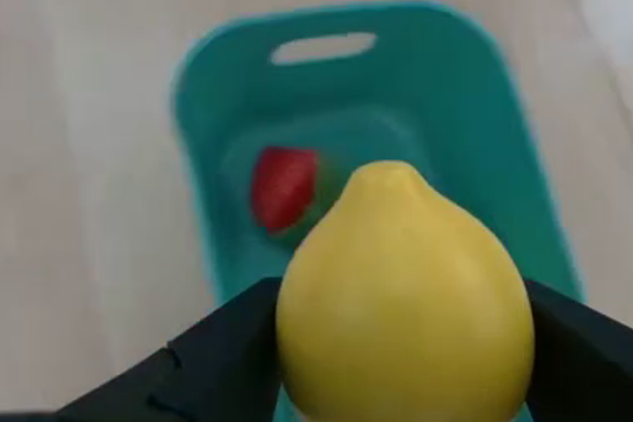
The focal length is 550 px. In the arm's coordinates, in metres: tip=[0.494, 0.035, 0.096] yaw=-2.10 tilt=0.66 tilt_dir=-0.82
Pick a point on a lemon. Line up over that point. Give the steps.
Lemon: pixel (402, 323)
Going straight down, the gripper lands at: (402, 306)
Gap right in the picture ≈ -0.008 m
Gap up in the picture ≈ -0.005 m
Picture right, in the arm's axes = (cos(yaw), sin(yaw)) = (cos(-2.10), sin(-2.10)) = (-0.505, -0.863)
Picture up, in the arm's axes = (-sin(yaw), cos(yaw)) = (0.863, -0.505)
Move = gap right · picture right + gap up · picture up = -0.008 · (-0.505, -0.863) + (-0.005) · (0.863, -0.505) = (0.000, 0.009) m
New position = tip + move = (0.494, 0.035) + (0.000, 0.009) = (0.494, 0.044) m
Distance to move = √(0.000² + 0.009²) = 0.009 m
Lined up already (within 0.02 m)? 0.009 < 0.02, so yes
